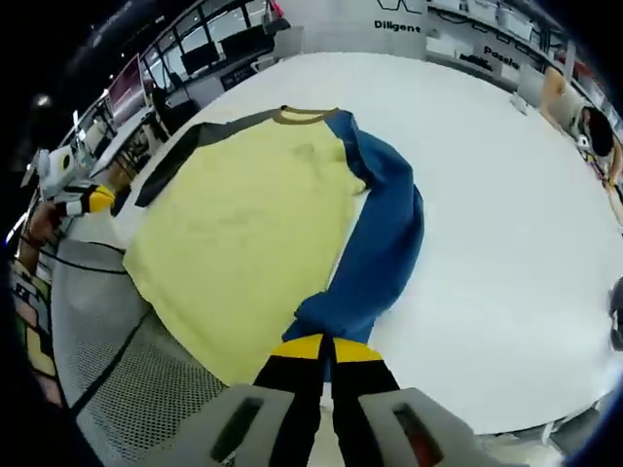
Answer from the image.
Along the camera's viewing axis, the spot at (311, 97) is 381 millimeters out.
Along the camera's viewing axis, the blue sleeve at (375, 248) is 185 millimeters out.
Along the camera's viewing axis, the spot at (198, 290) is 197 millimeters out.
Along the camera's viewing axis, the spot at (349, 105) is 341 millimeters out.
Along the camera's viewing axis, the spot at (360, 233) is 198 millimeters out.
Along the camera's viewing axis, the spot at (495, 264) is 166 millimeters out.
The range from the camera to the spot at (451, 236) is 189 millimeters.
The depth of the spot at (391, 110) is 319 millimeters.
